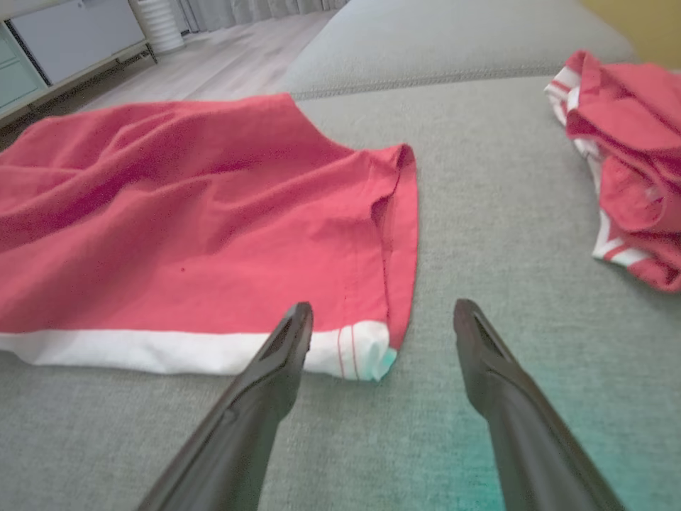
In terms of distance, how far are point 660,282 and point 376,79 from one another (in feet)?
1.575

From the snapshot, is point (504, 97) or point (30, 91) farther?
point (30, 91)

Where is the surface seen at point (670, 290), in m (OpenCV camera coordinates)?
(0.117, 0.012, 0.110)

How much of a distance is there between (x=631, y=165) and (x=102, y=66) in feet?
9.945

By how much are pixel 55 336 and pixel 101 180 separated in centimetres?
7.7

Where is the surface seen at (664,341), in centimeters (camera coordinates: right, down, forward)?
(11.6, 3.0, 10.9)

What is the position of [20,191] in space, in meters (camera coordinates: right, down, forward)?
(-0.174, -0.034, 0.206)

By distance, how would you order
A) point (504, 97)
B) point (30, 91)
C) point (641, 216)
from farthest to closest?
point (30, 91) → point (504, 97) → point (641, 216)

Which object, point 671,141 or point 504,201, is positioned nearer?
point 671,141

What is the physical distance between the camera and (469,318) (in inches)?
3.69

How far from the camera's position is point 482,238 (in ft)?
0.523

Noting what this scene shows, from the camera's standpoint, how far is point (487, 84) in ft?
1.042

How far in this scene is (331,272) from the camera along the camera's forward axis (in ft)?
0.516

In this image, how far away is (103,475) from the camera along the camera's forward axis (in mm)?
125

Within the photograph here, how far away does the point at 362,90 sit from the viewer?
0.518 m

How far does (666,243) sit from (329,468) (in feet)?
0.481

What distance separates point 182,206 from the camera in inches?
7.32

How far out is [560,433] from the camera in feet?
0.194

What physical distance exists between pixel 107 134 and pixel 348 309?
202mm

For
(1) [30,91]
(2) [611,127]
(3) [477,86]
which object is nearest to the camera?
(2) [611,127]

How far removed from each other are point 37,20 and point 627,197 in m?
2.712

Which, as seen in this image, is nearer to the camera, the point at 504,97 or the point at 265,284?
the point at 265,284

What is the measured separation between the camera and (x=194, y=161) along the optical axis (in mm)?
193
